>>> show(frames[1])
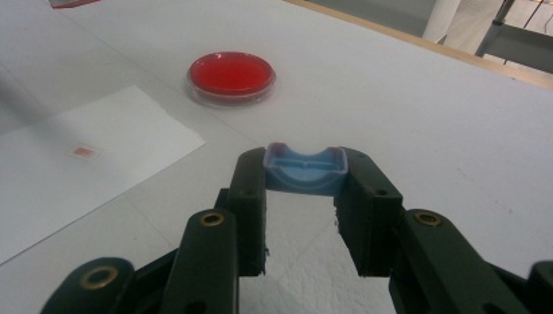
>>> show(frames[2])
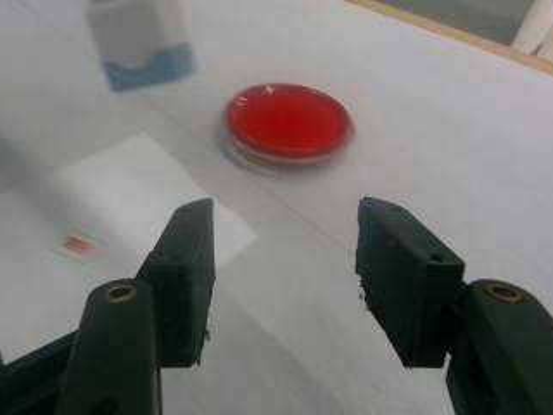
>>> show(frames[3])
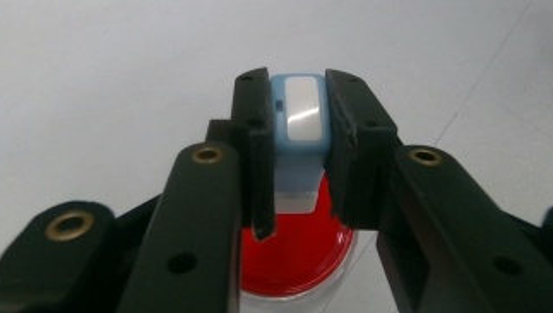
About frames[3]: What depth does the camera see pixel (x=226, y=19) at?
about 240 millimeters
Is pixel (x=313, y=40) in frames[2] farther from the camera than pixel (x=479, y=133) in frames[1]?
yes
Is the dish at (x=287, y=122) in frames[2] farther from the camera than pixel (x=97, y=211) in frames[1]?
yes
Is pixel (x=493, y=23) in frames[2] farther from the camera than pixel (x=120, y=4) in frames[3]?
yes
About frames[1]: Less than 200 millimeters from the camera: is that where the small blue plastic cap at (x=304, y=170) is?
yes
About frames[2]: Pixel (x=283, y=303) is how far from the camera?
about 154 millimeters
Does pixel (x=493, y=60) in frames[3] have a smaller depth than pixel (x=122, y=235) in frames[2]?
no
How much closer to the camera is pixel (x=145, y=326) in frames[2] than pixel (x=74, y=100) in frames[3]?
141 millimeters
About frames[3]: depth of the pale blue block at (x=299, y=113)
about 101 millimeters
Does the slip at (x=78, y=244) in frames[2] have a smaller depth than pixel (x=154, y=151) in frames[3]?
yes
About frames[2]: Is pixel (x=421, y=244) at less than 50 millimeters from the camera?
no
